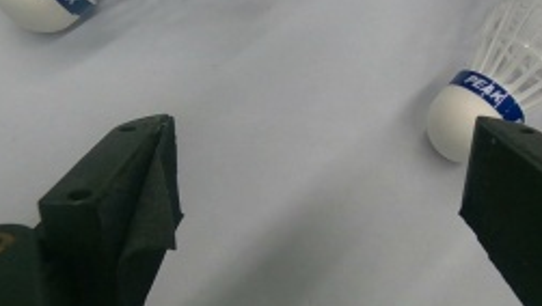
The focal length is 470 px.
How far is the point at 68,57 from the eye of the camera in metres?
0.16

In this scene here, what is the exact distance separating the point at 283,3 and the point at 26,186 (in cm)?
10.4

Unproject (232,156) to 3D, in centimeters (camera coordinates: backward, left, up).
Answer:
(-15.3, 1.2, -0.1)

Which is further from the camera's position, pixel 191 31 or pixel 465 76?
pixel 191 31

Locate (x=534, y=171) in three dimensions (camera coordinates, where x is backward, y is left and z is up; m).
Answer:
(-0.082, -0.048, -0.003)

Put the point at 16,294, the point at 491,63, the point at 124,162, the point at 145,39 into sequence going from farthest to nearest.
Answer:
1. the point at 145,39
2. the point at 491,63
3. the point at 124,162
4. the point at 16,294

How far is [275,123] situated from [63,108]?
0.07 m

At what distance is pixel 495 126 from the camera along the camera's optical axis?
0.10m

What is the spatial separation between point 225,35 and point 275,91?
2.7 cm

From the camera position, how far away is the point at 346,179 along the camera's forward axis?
152 mm

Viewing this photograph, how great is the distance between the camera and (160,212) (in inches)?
3.76

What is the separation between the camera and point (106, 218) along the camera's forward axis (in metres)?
0.08

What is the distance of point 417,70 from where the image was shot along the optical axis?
16.5 centimetres

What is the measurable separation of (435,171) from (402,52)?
1.76 inches

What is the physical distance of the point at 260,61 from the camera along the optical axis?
16.4 centimetres

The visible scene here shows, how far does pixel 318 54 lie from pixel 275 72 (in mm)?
17

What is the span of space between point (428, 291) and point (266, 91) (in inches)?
3.29

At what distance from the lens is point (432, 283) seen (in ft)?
0.47

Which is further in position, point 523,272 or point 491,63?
point 491,63

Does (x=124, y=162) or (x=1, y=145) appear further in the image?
(x=1, y=145)

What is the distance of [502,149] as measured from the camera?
0.09 meters

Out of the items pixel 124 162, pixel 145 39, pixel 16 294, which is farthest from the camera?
pixel 145 39

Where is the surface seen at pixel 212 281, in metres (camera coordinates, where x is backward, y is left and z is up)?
(-0.140, 0.017, -0.039)
